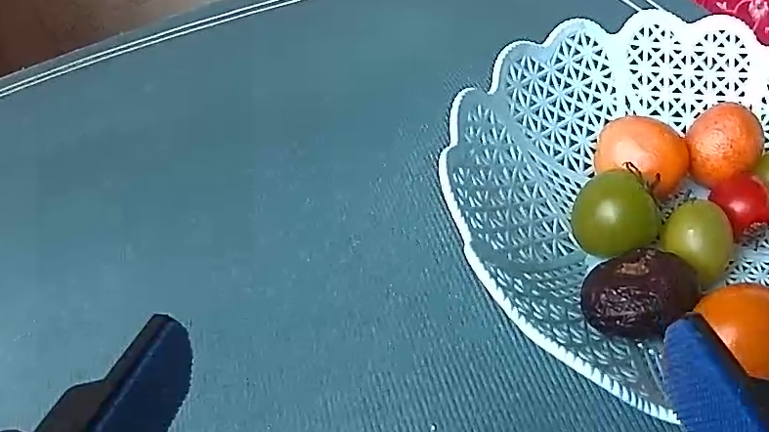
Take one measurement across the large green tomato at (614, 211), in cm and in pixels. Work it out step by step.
True size ≈ 3.3 cm
Opposite edges: (571, 227), (653, 198)
Apparent size = √((653 − 571)² + (227 − 198)²) = 87 px
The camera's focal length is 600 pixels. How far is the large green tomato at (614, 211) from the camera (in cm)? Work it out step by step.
Distance = focal length × true size / apparent size = 600 × 3.3 / 87 = 22.8 cm
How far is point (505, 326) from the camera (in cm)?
22.0
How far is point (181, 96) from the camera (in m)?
0.372
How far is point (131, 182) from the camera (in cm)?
30.7
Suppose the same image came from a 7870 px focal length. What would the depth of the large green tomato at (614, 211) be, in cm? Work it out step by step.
Distance = focal length × true size / apparent size = 7870 × 3.3 / 87 = 298.5 cm
